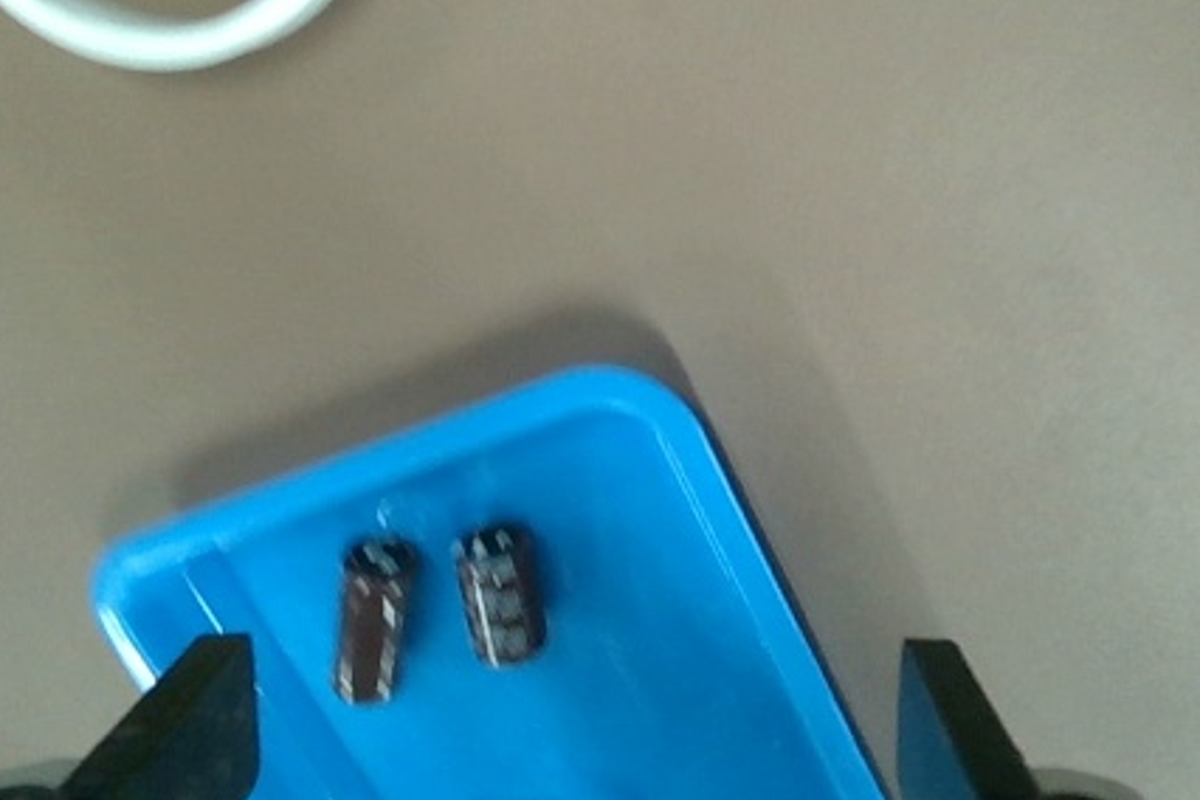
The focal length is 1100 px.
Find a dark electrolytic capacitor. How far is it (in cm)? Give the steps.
Position in the image: (497, 561)
Opposite edges: (491, 529), (511, 662)
Apparent size = √((511 − 491)² + (662 − 529)²) = 134 px
True size ≈ 5.0 cm
Distance = focal length × true size / apparent size = 1100 × 5.0 / 134 = 41.0 cm
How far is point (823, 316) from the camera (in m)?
0.375
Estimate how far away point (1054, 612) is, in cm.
40.0
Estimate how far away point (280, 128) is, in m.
0.381
